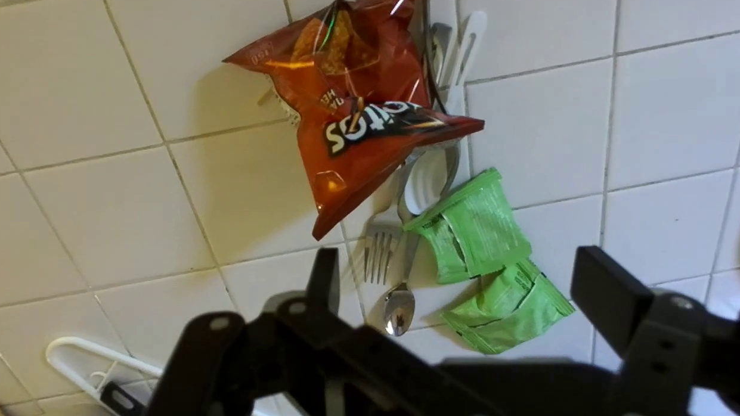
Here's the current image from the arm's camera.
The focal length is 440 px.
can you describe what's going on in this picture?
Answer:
a red doritos bag, some forks and spoons, and two green packets are lying together on a white tiled surface. the dark jaws of a gripper reach in from the bottom, and part of a white plastic item with a black piece on it shows at the lower left.
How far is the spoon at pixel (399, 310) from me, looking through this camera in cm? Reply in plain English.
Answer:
Depth: 39.2 centimetres.
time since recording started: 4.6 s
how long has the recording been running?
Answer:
4.6 seconds
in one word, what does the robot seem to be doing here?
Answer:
sorting
